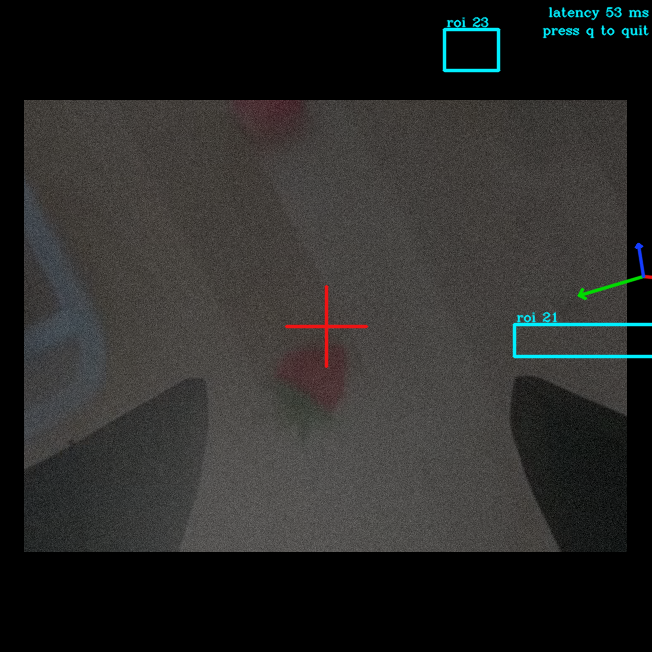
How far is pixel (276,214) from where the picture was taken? The camera is 24.9 cm from pixel (276,214).
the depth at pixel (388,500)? 26.4 cm, roughly.
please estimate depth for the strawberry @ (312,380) About 23.2 cm from the camera.
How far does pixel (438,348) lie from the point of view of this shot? About 25.8 cm.
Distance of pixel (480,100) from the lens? Looks like 24.9 cm.
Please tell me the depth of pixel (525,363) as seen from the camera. Close to 26.1 cm.
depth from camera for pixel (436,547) Looks like 26.7 cm.
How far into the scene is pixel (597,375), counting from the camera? That's 26.3 cm.
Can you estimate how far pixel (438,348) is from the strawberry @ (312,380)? Approximately 6.5 cm.
